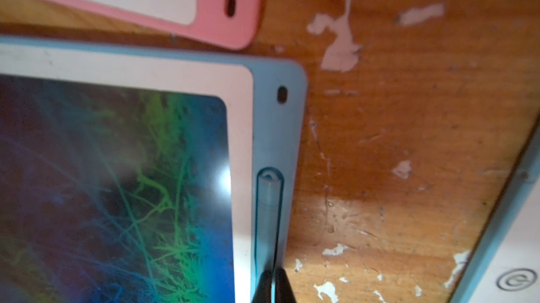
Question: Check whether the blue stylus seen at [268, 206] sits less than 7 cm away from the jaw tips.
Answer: Yep.

